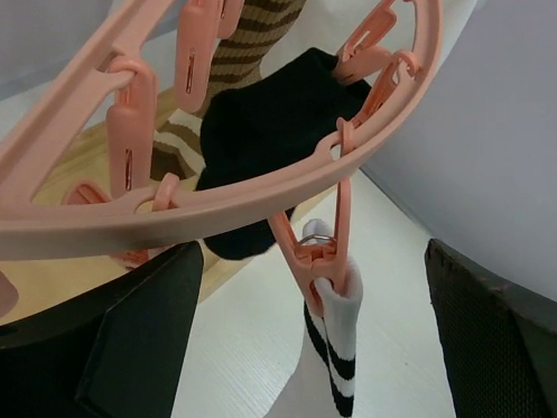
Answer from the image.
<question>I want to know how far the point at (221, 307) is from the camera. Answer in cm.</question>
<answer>Its depth is about 51.8 centimeters.</answer>
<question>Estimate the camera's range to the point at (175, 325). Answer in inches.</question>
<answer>Roughly 5.0 inches.</answer>
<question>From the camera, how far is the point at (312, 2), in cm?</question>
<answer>The camera is 42.6 centimeters from the point at (312, 2).</answer>
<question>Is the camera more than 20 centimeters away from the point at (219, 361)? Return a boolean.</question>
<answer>True</answer>
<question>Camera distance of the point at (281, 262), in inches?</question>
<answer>Maybe 22.1 inches.</answer>
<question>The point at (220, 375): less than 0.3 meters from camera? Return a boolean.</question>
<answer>False</answer>
